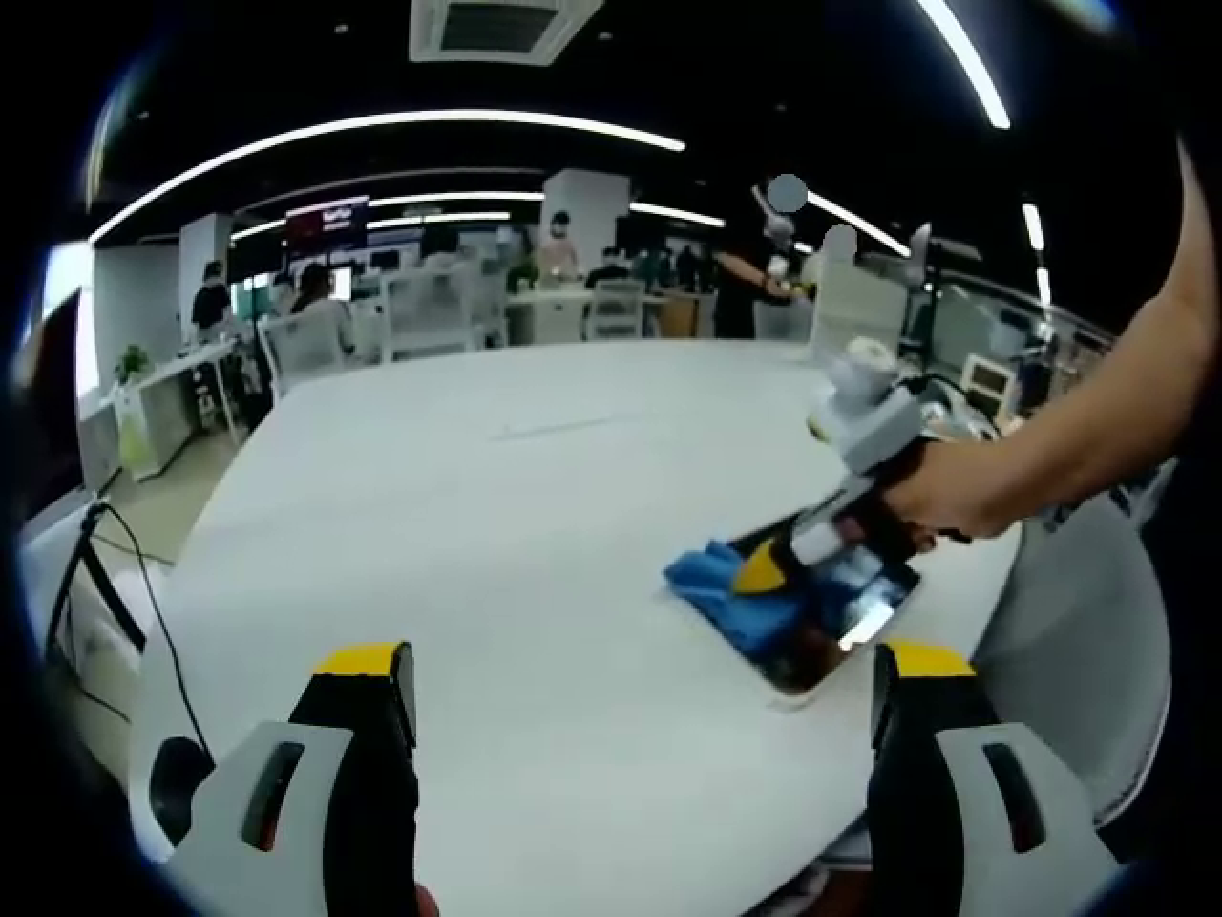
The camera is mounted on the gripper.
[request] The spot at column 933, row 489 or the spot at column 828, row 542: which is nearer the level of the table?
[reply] The spot at column 828, row 542.
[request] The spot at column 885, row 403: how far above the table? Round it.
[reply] About 18 cm.
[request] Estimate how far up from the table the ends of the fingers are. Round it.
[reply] About 13 cm.
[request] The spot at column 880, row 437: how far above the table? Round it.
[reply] About 16 cm.
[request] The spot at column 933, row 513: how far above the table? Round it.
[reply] About 13 cm.
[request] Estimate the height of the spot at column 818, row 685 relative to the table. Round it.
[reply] About 0 cm.
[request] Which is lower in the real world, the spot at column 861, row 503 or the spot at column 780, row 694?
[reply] The spot at column 780, row 694.
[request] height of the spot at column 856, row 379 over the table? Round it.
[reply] About 19 cm.
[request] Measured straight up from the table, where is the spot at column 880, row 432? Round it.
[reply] About 17 cm.
